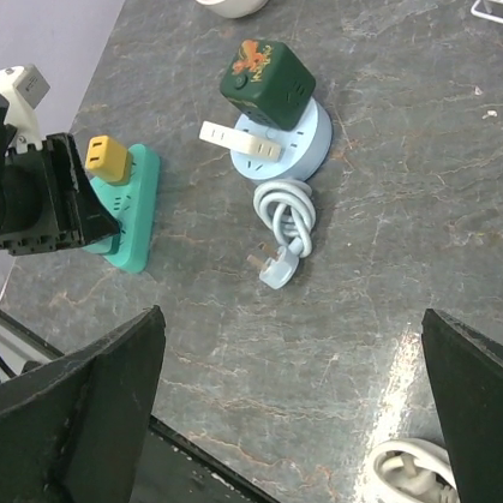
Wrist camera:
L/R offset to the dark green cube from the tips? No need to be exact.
left: 2 centimetres
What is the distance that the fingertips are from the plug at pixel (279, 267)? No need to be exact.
25 centimetres
